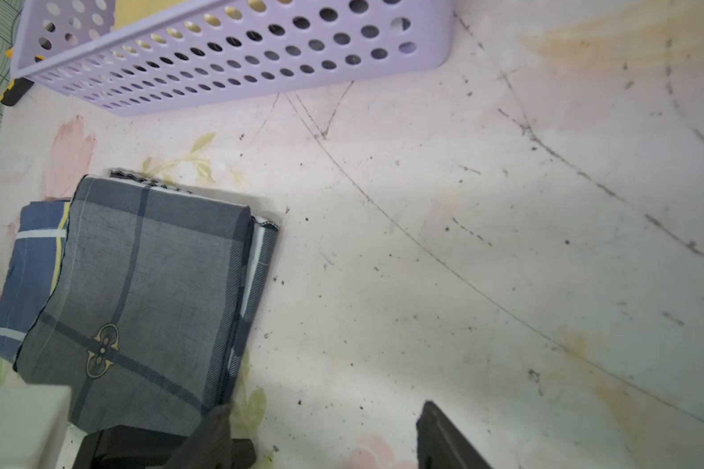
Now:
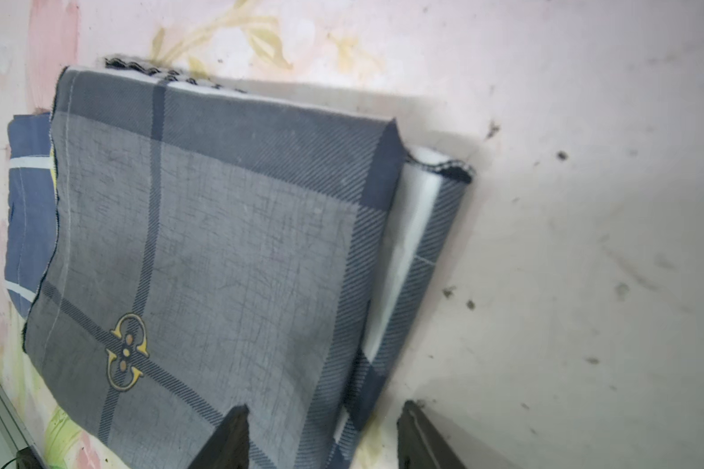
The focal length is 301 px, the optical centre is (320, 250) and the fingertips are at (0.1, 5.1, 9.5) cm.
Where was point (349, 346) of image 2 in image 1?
[231, 308]
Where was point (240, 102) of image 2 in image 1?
[187, 197]
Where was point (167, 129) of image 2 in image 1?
[147, 210]
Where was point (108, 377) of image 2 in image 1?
[86, 370]
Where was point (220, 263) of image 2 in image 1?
[172, 282]
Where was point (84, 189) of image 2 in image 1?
[88, 246]
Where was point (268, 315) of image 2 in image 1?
[196, 305]
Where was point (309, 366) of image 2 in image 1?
[214, 327]
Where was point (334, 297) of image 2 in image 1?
[224, 284]
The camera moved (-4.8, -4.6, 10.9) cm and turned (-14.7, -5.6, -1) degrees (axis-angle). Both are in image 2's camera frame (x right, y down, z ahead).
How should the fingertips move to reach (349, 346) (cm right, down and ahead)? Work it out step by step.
Match in image 1: (231, 308)
Lens distortion: small
Corrected for the turn = (231, 308) rotated by (14.7, 5.6, 1) degrees = (263, 228)
Parallax in y = 228 − 346 = -118 px
Pixels from centre = 228 − 250 = -22 px
Depth = (focal length × move down − pixels from centre × move ahead) / parallax = (301 × (-4.6) − (-22) × 10.9) / (-118) = (-1384.6 − (-239.8)) / (-118) = -1144.8 / (-118) = 9.7 cm
Right of the camera ≈ 1.0 cm
Down from the camera ≈ 2.9 cm
Offset = (right, down, depth) − fingertips = (1.0, 2.9, 9.7) − (0.1, 5.1, 9.5) = (0.9, -2.2, 0.2) cm
Between the fingers? no
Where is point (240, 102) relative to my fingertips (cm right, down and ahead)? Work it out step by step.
Match in image 1: (187, 197)
Lens distortion: small, but non-square pixels can throw off triangulation
Depth ≈ 10.7 cm
Right of the camera ≈ -2.8 cm
Down from the camera ≈ -4.9 cm
Offset = (right, down, depth) − fingertips = (-2.8, -4.9, 10.7) − (0.1, 5.1, 9.5) = (-2.9, -10.0, 1.2) cm
Between the fingers? no
